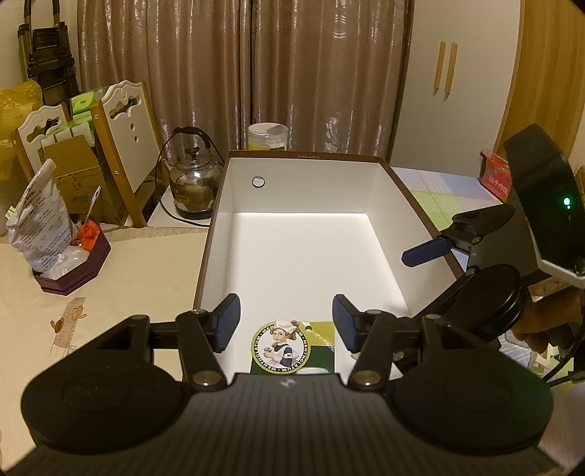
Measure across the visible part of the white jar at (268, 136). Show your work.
Physical size ≈ 8.3 cm
Opposite edges: (247, 136), (288, 136)
Size in pixels = 288 − 247 = 41 px
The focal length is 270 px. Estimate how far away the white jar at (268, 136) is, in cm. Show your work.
Depth = focal length × physical size ÷ size in pixels = 270 × 8.3 ÷ 41 = 54.7 cm
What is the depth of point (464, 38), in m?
0.654
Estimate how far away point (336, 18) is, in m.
1.048
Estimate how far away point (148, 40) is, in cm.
101.2
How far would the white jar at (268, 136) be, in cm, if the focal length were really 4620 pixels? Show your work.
Depth = focal length × physical size ÷ size in pixels = 4620 × 8.3 ÷ 41 = 935.3 cm
